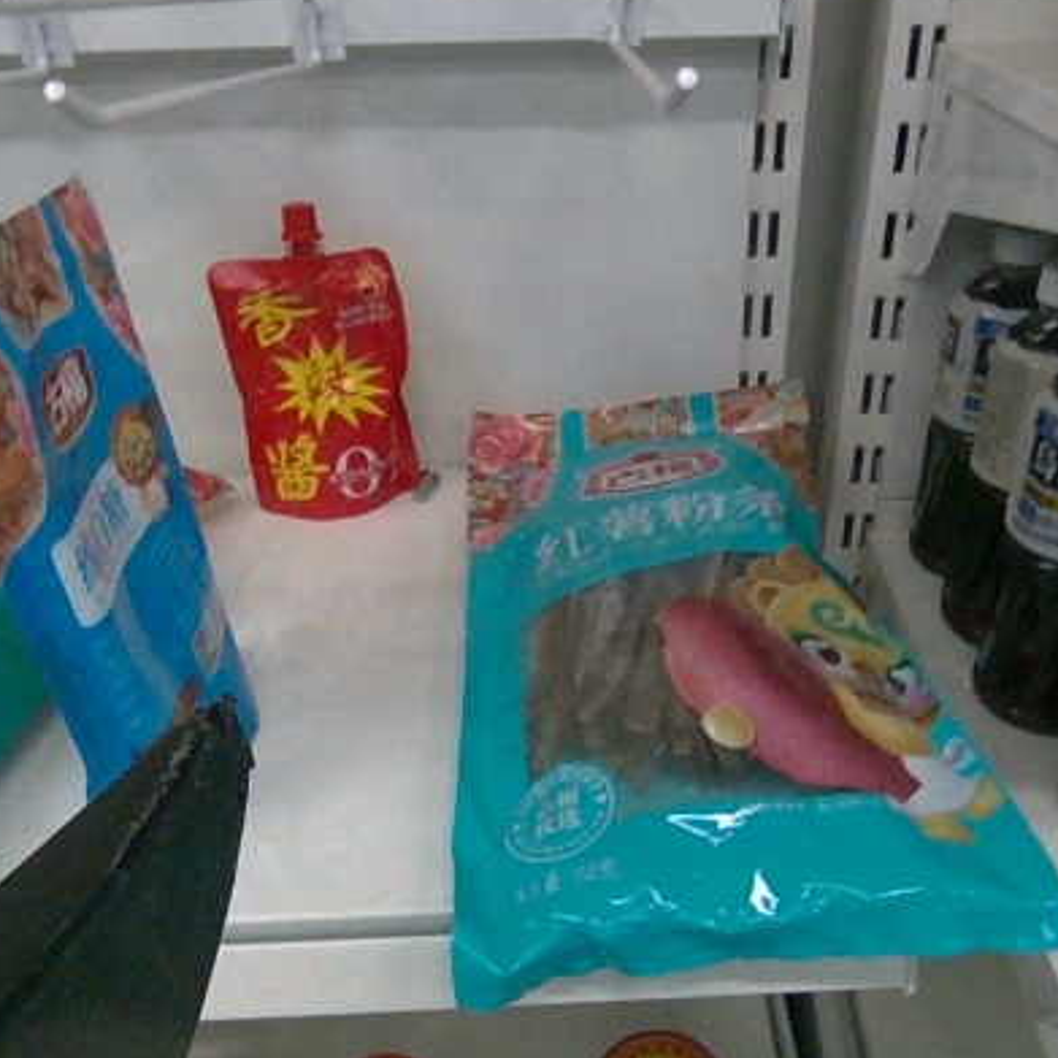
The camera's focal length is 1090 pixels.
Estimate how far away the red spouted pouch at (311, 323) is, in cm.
60.4
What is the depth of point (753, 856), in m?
0.358
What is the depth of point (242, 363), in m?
0.582
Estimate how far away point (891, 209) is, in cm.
61.6
